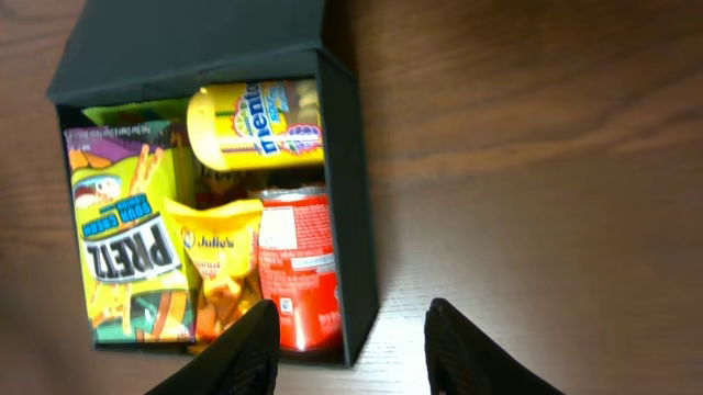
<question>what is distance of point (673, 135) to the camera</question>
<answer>approximately 8.5 inches</answer>
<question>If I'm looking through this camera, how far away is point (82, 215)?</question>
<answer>approximately 9.5 inches</answer>
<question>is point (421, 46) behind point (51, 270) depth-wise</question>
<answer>no</answer>
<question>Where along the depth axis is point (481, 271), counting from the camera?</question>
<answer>approximately 10.1 inches</answer>
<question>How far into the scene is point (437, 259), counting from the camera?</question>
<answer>approximately 10.4 inches</answer>
